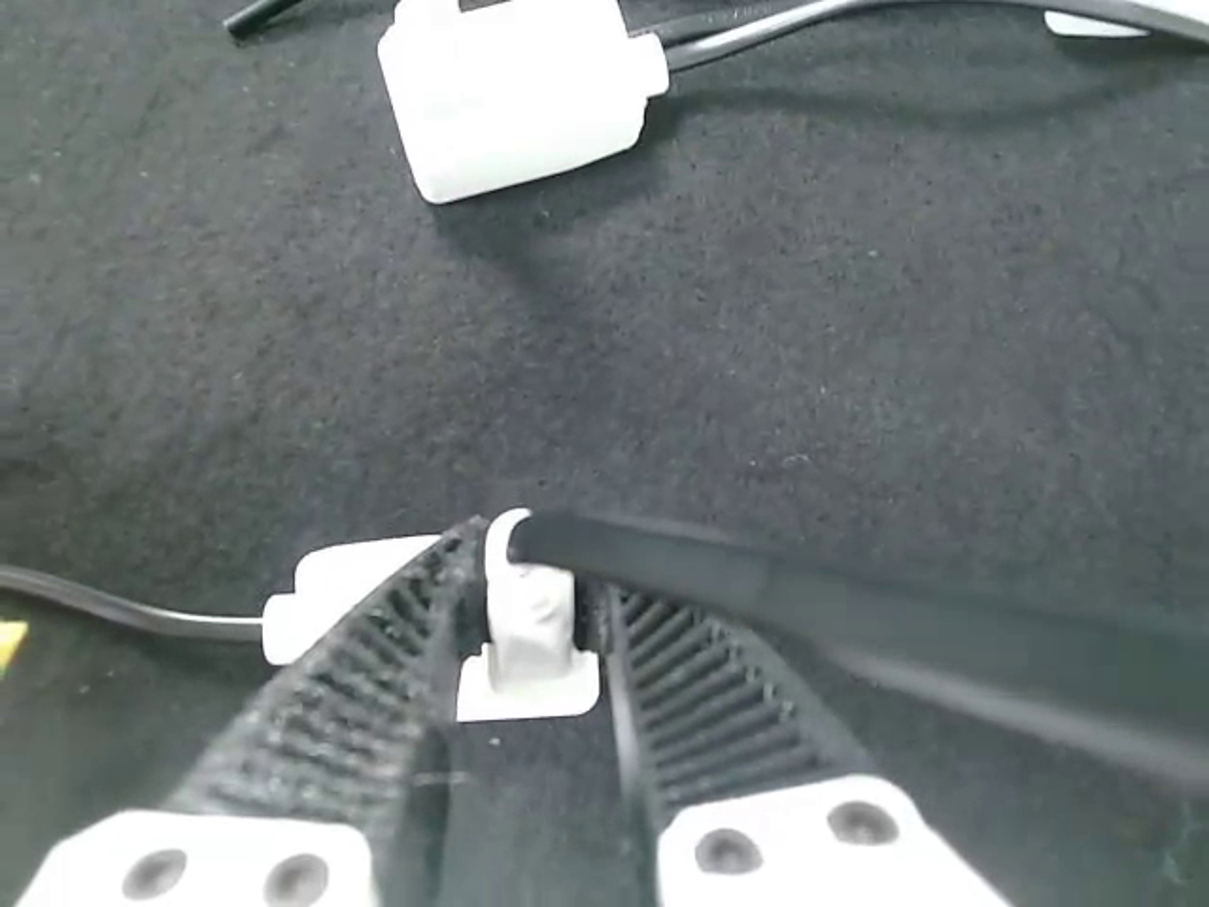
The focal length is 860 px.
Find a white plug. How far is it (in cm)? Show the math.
Position in the image: (514, 93)
Edges: (394, 108), (658, 42)
Span in pixels = sqrt((658 - 394)**2 + (108 - 42)**2) = 272 px
Actual span ~ 5.5 cm
Depth = focal length * actual span / span in pixels = 860 * 5.5 / 272 = 17.4 cm
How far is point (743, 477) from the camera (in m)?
0.164
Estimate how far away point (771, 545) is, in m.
0.160
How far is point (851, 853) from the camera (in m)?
0.072
